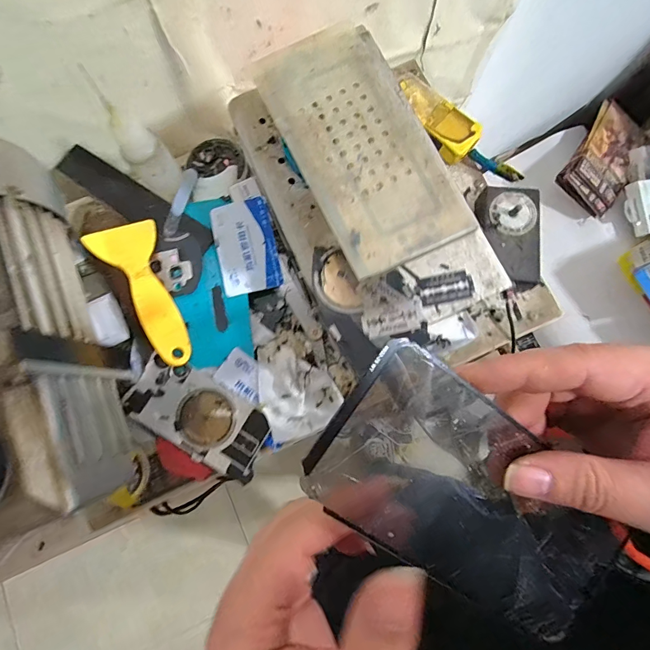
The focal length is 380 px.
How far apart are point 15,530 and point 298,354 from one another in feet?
0.719

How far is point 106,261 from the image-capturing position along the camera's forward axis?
329mm

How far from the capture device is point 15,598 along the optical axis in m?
1.214

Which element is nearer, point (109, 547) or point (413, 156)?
point (413, 156)

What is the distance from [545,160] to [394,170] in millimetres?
784

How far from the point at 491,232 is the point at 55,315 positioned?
349mm

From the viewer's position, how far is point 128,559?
49.49 inches

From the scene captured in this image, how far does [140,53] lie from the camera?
343 mm

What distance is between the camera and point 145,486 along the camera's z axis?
0.331 metres

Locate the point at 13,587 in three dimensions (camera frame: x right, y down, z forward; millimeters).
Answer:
(-998, 840, 1217)

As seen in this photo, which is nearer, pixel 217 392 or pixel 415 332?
pixel 415 332

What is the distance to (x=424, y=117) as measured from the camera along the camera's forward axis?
1.179 ft

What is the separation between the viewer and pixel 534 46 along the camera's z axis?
31.44 inches

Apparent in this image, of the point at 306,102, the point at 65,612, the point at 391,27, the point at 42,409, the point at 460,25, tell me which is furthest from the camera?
the point at 65,612

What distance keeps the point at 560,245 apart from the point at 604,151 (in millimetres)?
193

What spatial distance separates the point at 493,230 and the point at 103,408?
346mm

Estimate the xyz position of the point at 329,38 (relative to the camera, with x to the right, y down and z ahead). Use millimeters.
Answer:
(3, -195, 259)

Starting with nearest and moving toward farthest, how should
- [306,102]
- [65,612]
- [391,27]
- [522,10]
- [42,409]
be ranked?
[42,409] < [306,102] < [391,27] < [522,10] < [65,612]

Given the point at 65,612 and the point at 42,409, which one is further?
the point at 65,612

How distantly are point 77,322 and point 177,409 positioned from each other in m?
0.109

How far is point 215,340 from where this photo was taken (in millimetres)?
343

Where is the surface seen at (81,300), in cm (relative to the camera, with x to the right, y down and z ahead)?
(-18.6, -1.9, 29.0)

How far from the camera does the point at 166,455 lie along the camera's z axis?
1.083 feet
